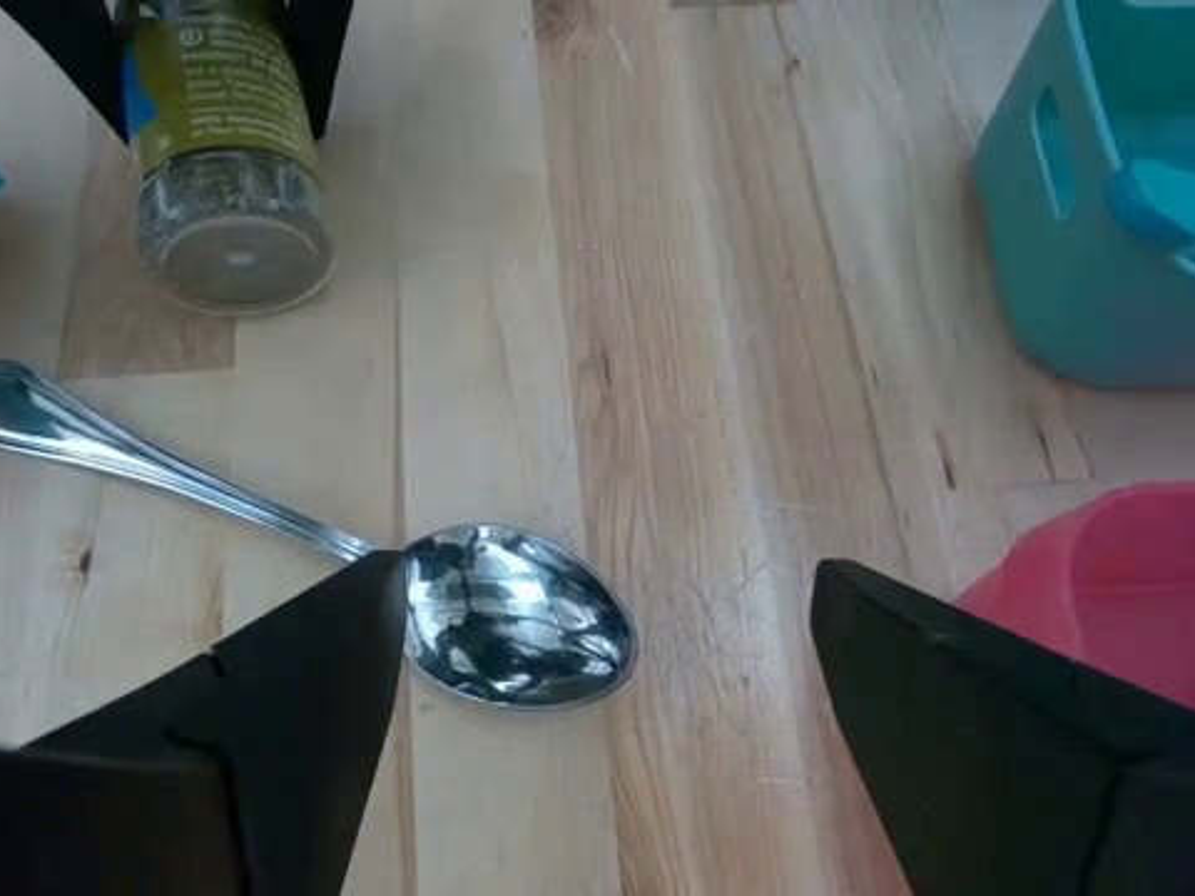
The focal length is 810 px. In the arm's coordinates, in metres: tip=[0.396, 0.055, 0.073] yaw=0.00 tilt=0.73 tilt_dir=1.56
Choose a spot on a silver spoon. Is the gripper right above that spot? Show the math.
Silver spoon: pixel (509, 618)
Where the gripper would land: (587, 652)
Error right in the image ≈ -0.016 m
Error up in the image ≈ 0.007 m
Image right, in the arm's axes = (cos(yaw), sin(yaw)) = (cos(0.00), sin(0.00)) = (1.000, 0.000)
Image up, in the arm's axes = (-sin(yaw), cos(yaw)) = (0.000, 1.000)
Move = error right * image right + error up * image up = -0.016 * (1.000, 0.000) + 0.007 * (0.000, 1.000) = (-0.016, 0.007) m
Target = tip + move = (0.396, 0.055) + (-0.016, 0.007) = (0.380, 0.062) m
Distance to move = sqrt((-0.016)^2 + 0.007^2) = 0.017 m
Lined up (within 0.02 m)? 0.017 < 0.02, so yes
